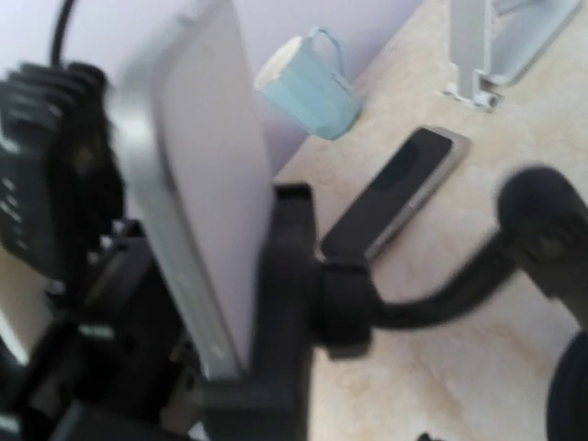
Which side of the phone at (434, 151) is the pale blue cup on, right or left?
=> Left.
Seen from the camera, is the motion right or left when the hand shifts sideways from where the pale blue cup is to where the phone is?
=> Right.
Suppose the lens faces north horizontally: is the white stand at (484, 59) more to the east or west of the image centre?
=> East.
